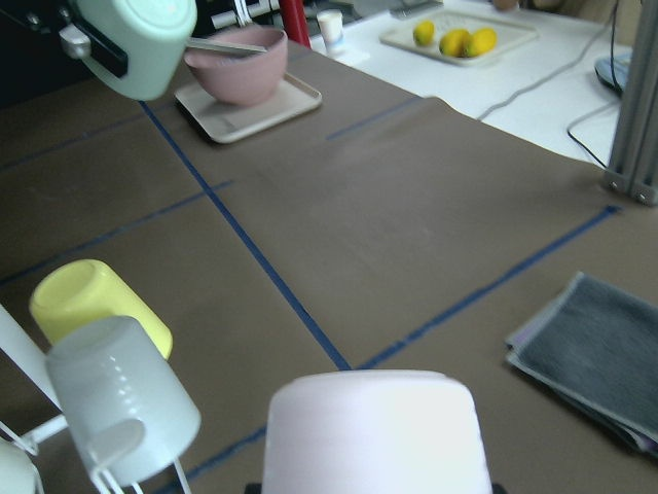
Prompt: Compute the depth of point column 97, row 107 in camera coordinates.
A) 0.50 m B) 1.07 m
Response: B

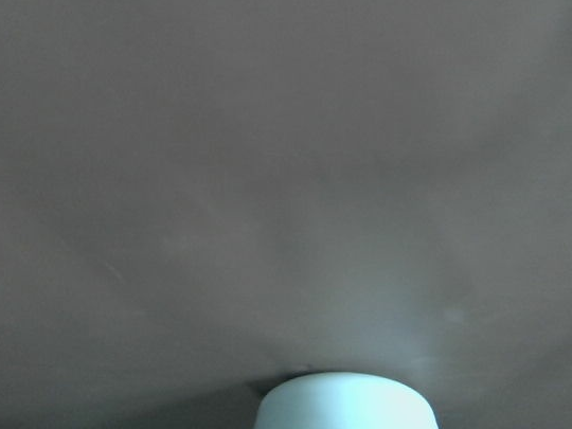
Prompt: Compute the depth of point column 64, row 405 in camera coordinates.
A) 0.32 m B) 0.19 m C) 0.11 m
Response: B

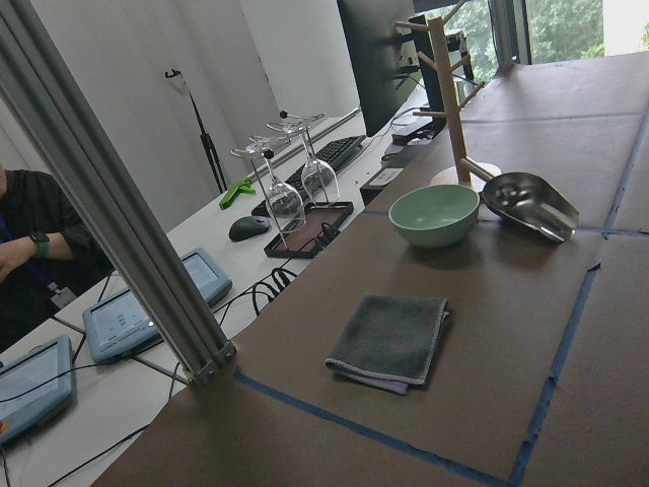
Prompt: Compute the depth of point column 19, row 223 in camera coordinates.
A) 5.16 m B) 0.71 m C) 1.38 m D) 2.67 m
Response: C

